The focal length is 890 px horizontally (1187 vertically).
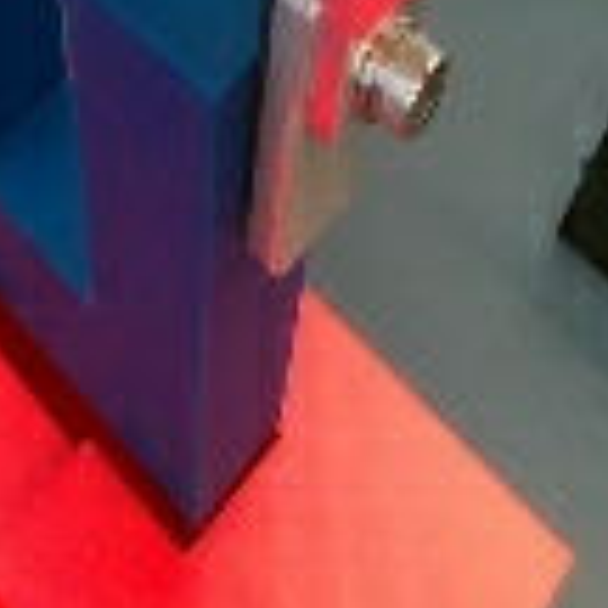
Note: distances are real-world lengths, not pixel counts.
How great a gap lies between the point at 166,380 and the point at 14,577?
2.04 inches

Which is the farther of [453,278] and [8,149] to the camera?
[453,278]

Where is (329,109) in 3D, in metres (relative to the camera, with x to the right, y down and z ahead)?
(0.003, -0.019, 0.117)

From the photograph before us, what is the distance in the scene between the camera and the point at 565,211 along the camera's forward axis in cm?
34.0

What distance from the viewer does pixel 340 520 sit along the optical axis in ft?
0.675

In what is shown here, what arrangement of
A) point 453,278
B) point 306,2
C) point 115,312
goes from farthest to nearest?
point 453,278 → point 115,312 → point 306,2

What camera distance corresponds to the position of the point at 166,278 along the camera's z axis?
14.9 centimetres

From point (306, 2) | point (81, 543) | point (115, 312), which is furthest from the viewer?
point (81, 543)

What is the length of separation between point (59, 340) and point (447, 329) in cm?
14.9

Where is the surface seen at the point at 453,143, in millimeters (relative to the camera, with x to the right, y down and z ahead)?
(54, -45, 345)

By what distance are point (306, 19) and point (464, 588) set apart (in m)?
0.124

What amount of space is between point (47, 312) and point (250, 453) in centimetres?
5.2

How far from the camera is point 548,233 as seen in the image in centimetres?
33.3

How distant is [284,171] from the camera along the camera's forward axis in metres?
0.125

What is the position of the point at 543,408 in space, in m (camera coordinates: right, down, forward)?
(0.075, 0.025, 0.298)

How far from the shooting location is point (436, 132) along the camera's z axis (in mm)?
347

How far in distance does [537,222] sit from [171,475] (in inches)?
7.48

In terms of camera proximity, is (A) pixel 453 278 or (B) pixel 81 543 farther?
(A) pixel 453 278

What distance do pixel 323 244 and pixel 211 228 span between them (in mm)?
181

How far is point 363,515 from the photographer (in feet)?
0.680

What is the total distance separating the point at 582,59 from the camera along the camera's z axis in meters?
0.380

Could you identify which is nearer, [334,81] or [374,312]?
[334,81]

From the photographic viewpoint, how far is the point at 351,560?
0.202 meters
